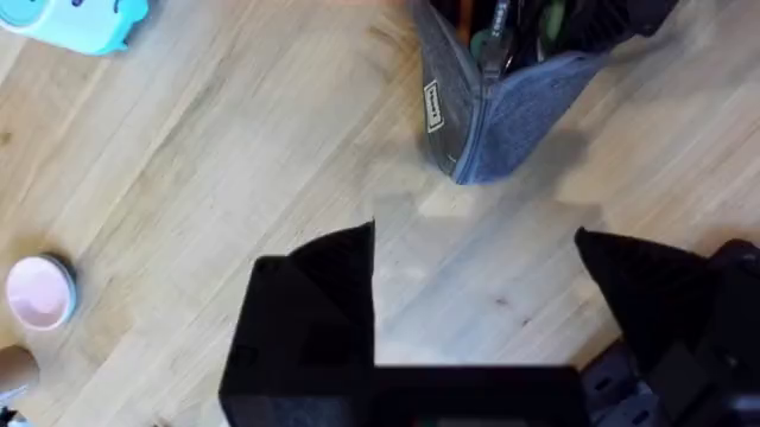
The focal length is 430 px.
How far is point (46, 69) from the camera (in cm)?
44.5
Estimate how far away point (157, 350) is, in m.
0.454
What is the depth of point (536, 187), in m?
0.363
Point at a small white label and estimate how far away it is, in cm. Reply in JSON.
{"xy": [431, 89], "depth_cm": 32.8}
